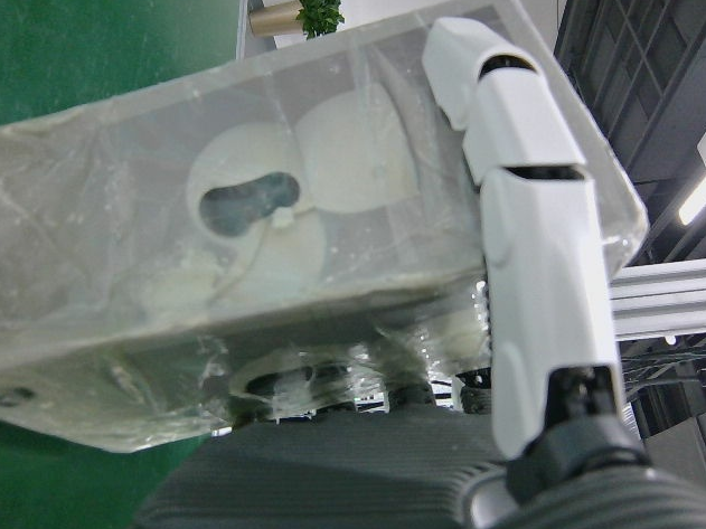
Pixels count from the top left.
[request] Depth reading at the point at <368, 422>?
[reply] 135 millimeters.
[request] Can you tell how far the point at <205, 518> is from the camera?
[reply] 103 millimeters.
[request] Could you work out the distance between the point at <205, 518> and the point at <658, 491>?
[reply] 81 millimeters.
